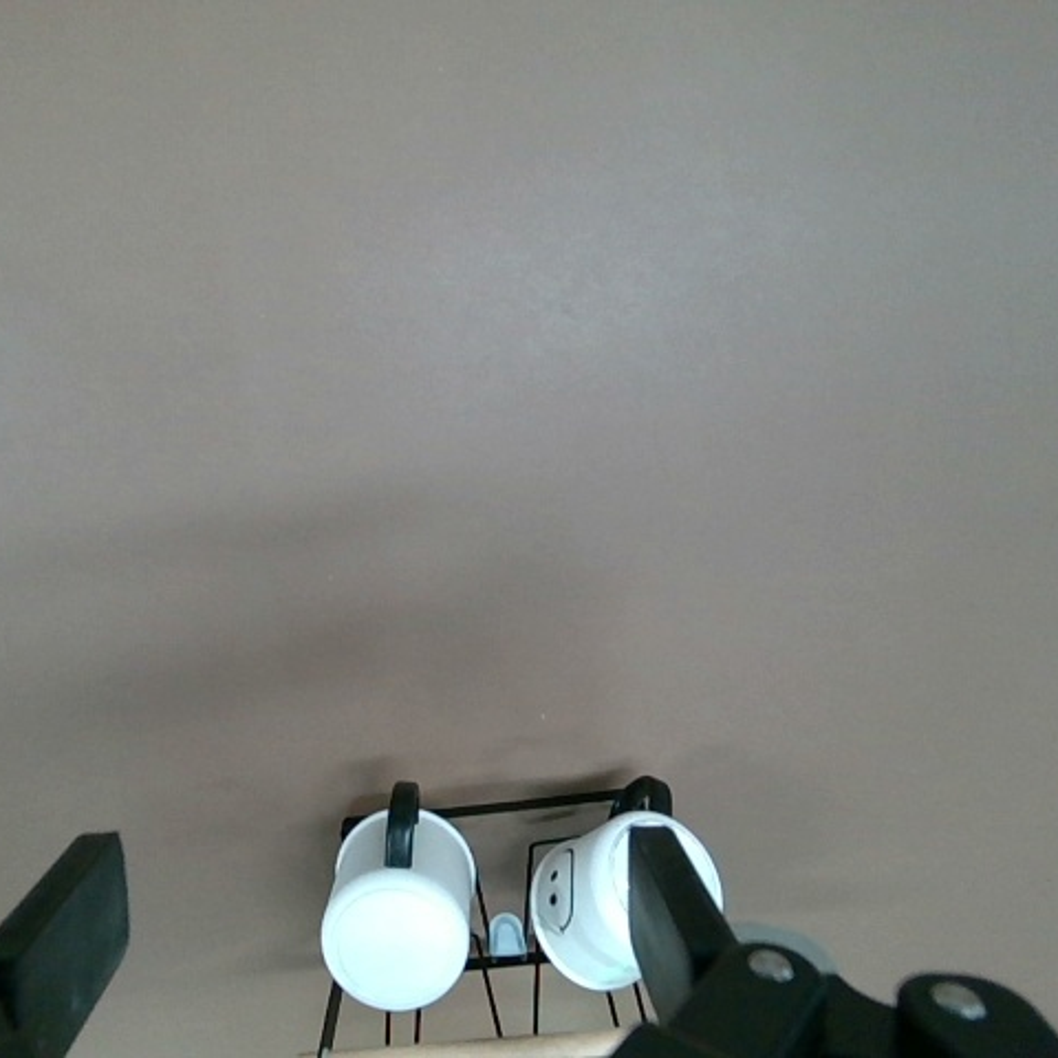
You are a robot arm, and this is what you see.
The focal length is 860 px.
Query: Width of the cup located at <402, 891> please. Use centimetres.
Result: My estimate is 8.3 cm.
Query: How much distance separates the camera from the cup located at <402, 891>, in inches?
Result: I'd say 19.2 in.
